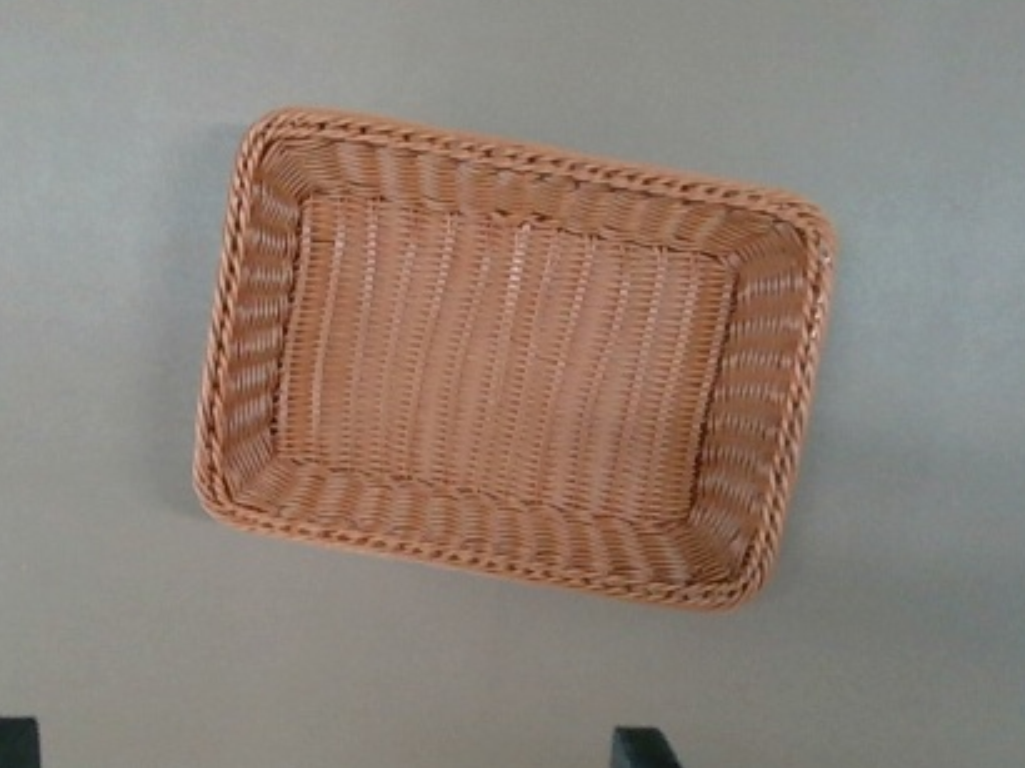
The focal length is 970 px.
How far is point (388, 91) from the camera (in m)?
0.60
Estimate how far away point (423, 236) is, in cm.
60.7
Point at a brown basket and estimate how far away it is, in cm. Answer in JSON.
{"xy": [498, 358], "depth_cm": 61.6}
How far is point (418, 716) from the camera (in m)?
0.64
